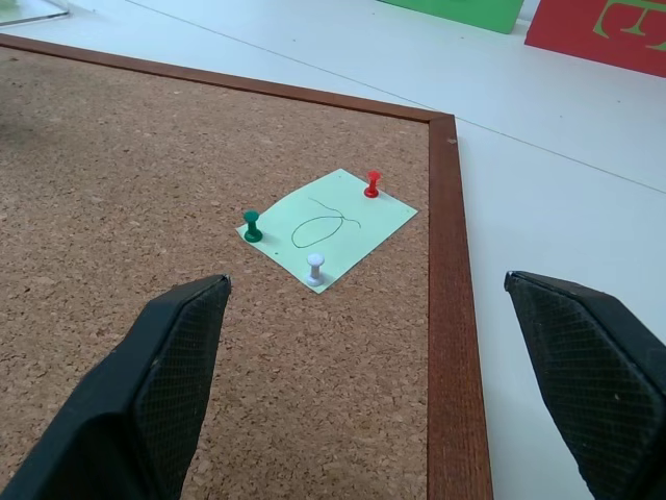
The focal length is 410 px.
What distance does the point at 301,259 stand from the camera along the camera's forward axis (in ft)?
0.566

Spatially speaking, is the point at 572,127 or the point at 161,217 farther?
the point at 572,127

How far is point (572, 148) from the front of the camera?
0.992 feet

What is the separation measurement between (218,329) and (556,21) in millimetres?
554

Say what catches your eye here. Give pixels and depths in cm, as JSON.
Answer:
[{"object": "white pin", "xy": [314, 269], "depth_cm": 16.0}, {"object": "green pin", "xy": [252, 225], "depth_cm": 17.5}, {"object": "green note", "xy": [331, 228], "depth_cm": 18.9}, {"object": "red pin", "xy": [374, 184], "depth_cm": 20.9}]

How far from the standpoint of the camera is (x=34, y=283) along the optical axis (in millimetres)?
149

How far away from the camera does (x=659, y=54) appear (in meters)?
0.447

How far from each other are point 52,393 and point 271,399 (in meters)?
0.065

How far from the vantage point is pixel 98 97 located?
0.259m

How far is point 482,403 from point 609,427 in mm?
70

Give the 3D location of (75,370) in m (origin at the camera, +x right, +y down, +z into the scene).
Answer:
(-0.079, 0.038, 0.127)

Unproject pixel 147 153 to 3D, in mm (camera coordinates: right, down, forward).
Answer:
(-96, -51, 217)

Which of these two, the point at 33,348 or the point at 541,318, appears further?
the point at 33,348

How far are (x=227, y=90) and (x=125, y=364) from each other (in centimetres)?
26.2

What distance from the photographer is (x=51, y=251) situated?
0.528ft

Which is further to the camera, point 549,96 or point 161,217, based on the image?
point 549,96

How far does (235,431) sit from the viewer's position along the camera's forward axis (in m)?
0.119

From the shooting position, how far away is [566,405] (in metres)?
0.075
